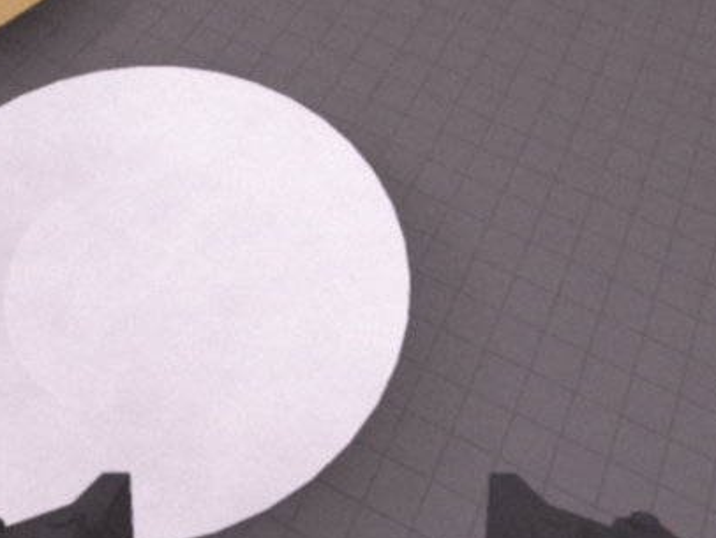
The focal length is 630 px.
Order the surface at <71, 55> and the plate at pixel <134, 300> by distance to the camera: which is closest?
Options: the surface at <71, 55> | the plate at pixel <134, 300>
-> the plate at pixel <134, 300>
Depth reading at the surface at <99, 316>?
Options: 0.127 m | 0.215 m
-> 0.215 m
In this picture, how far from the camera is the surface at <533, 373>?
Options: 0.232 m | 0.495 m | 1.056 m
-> 0.232 m
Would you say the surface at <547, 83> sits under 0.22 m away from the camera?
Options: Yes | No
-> No
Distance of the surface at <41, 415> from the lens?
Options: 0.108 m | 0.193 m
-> 0.193 m
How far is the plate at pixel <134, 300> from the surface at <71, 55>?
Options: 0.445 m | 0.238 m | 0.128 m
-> 0.128 m
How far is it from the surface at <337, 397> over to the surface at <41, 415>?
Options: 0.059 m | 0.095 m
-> 0.095 m
